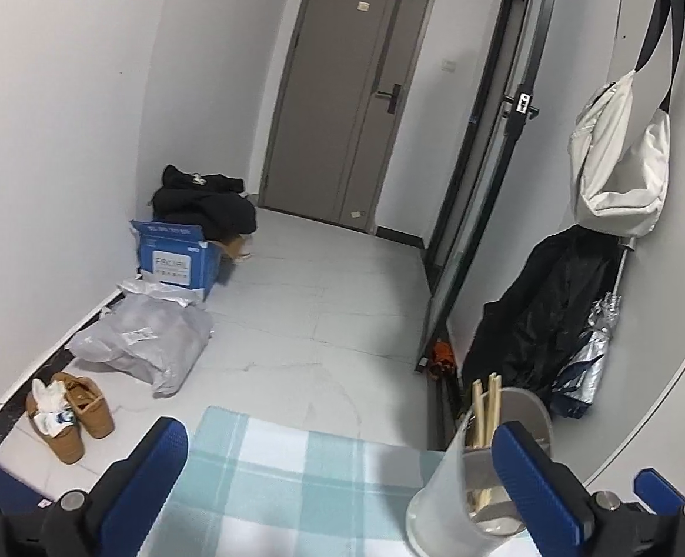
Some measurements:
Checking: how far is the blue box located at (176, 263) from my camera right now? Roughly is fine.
roughly 127 centimeters
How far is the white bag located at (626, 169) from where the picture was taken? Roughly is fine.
roughly 47 centimeters
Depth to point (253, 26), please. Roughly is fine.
roughly 165 centimeters
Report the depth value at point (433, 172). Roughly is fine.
roughly 241 centimeters
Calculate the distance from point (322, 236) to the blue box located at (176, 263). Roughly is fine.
roughly 121 centimeters
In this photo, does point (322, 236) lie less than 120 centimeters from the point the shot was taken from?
no
